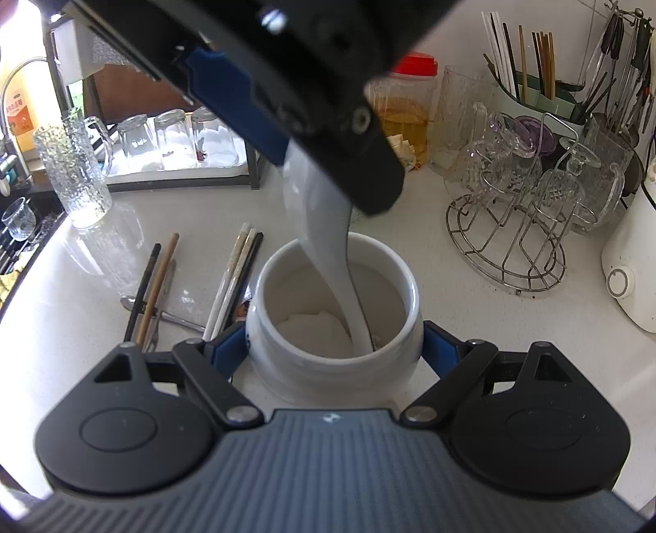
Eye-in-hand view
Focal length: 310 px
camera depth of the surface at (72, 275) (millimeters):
278
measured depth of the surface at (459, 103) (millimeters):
370
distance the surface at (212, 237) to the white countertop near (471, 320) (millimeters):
288
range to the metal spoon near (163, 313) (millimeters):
252
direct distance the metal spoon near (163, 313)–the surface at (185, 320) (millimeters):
27
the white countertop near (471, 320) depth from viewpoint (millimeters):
263
